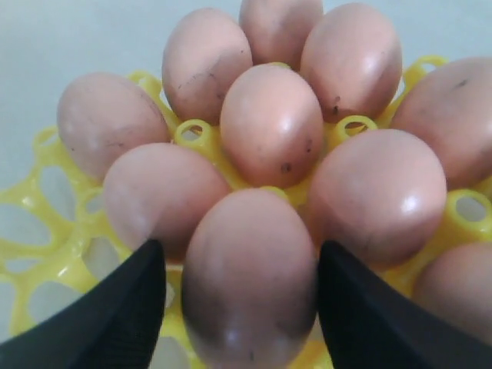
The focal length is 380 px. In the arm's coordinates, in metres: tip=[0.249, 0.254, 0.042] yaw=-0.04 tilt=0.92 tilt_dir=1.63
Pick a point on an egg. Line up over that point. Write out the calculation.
Egg: pixel (250, 296)
Where the gripper would land: (243, 268)
Offset right in the picture ≈ 0.005 m
Offset up in the picture ≈ -0.013 m
Picture right, in the arm's axes = (cos(yaw), sin(yaw)) = (cos(-0.04), sin(-0.04)) = (0.999, -0.040)
Picture up, in the arm's axes = (-sin(yaw), cos(yaw)) = (0.040, 0.999)
Move = offset right × picture right + offset up × picture up = 0.005 × (0.999, -0.040) + (-0.013) × (0.040, 0.999) = (0.004, -0.013) m
New position = tip + move = (0.249, 0.254) + (0.004, -0.013) = (0.253, 0.241) m
Distance to move = √(0.004² + (-0.013)²) = 0.014 m
Lined up already (within 0.02 m)? 0.014 < 0.02, so yes
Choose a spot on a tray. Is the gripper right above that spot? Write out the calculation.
Tray: pixel (46, 192)
Where the gripper would land: (243, 268)
Offset right in the picture ≈ -0.113 m
Offset up in the picture ≈ 0.061 m
Picture right, in the arm's axes = (cos(yaw), sin(yaw)) = (cos(-0.04), sin(-0.04)) = (0.999, -0.040)
Picture up, in the arm's axes = (-sin(yaw), cos(yaw)) = (0.040, 0.999)
Move = offset right × picture right + offset up × picture up = -0.113 × (0.999, -0.040) + 0.061 × (0.040, 0.999) = (-0.110, 0.065) m
New position = tip + move = (0.249, 0.254) + (-0.110, 0.065) = (0.139, 0.319) m
Distance to move = √((-0.110)² + 0.065²) = 0.128 m
Lined up (within 0.02 m)? 0.128 ≥ 0.02, so no
